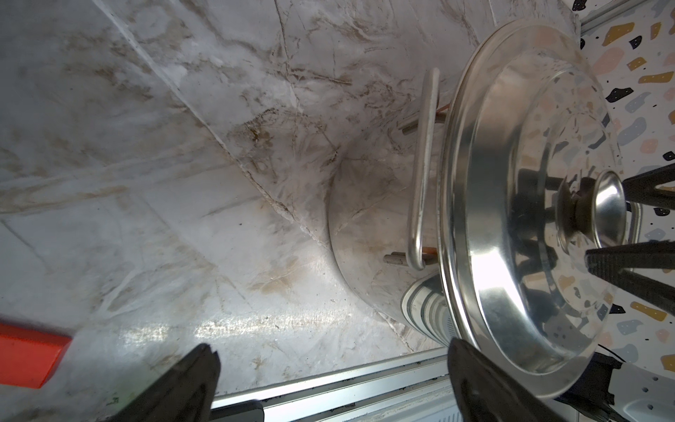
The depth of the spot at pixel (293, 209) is 25.9 cm.
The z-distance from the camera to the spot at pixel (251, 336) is 24.0 cm.
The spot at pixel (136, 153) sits 19.6 cm from the camera.
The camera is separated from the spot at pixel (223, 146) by 22.6 cm.
